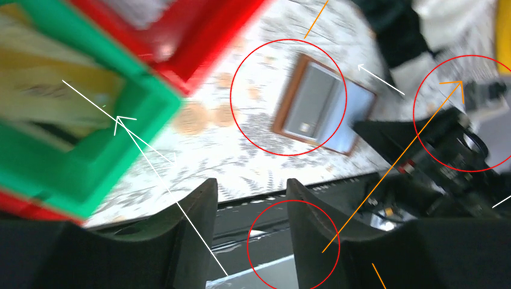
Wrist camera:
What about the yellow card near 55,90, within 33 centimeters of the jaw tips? Yes
